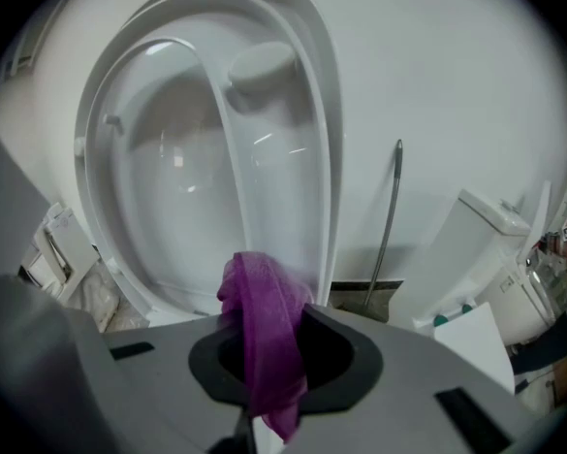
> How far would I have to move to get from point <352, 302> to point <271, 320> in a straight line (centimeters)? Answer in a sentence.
Point <352, 302> and point <271, 320> sit about 84.8 cm from each other.
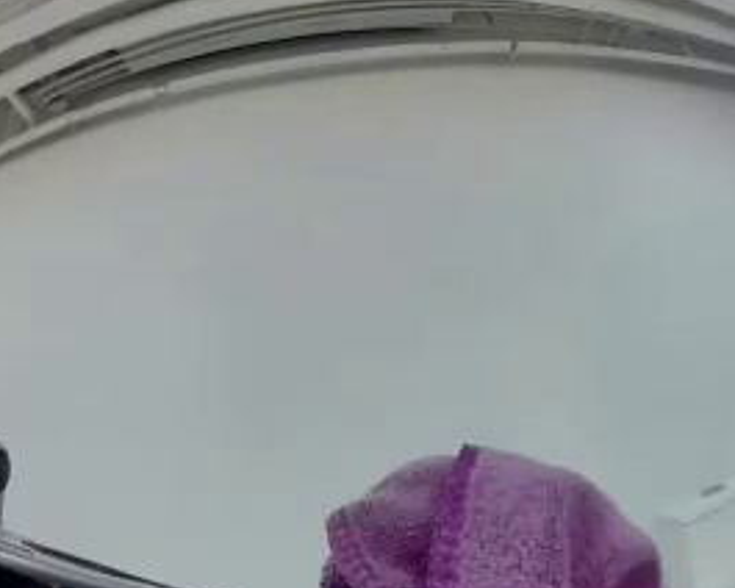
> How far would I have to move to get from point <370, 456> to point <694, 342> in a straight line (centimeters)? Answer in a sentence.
Point <370, 456> and point <694, 342> sit about 132.8 cm from each other.
